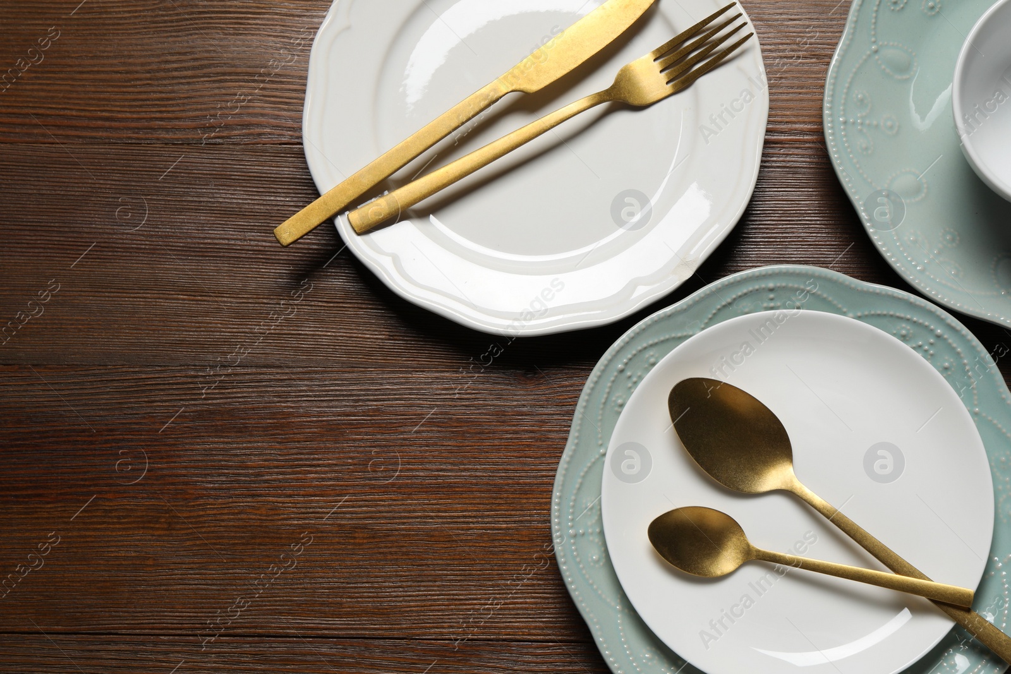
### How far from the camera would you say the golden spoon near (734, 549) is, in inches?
12.1 in.

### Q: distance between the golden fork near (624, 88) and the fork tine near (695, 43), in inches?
1.5 in.

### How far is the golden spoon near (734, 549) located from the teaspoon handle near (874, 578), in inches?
2.3 in.

